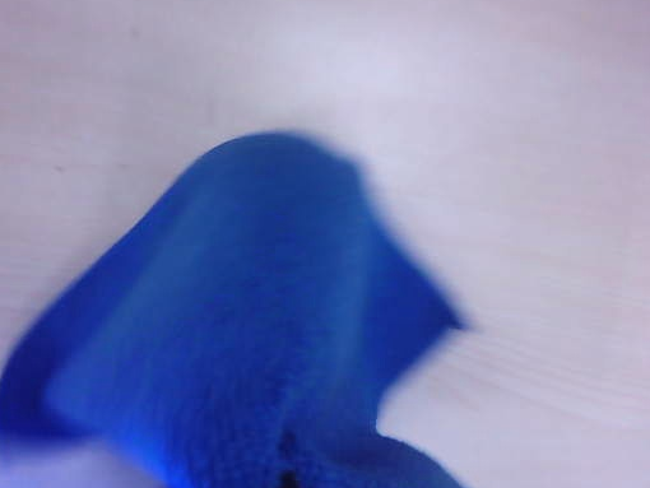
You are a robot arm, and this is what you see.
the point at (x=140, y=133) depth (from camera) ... 24.0 centimetres
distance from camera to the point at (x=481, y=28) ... 26.2 centimetres
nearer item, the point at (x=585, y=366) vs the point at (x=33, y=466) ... the point at (x=33, y=466)
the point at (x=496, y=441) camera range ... 27.2 centimetres
